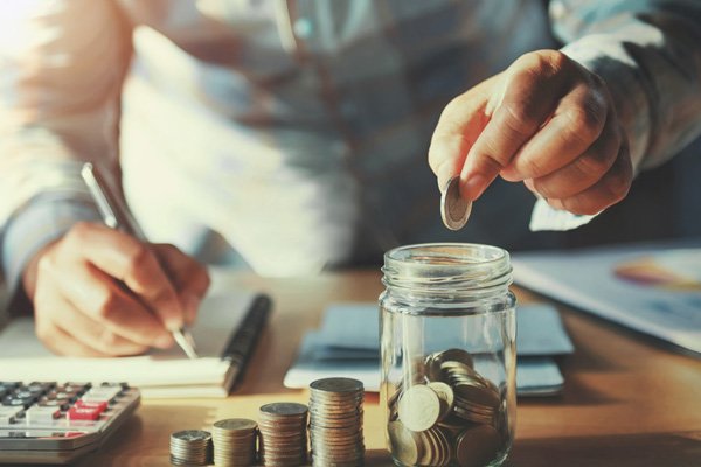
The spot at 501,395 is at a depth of 58 centimetres.
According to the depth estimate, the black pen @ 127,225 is 75 centimetres from the camera.
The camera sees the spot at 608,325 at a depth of 78 centimetres.
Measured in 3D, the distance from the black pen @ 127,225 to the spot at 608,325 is 27 centimetres.
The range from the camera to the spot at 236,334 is 73 centimetres.
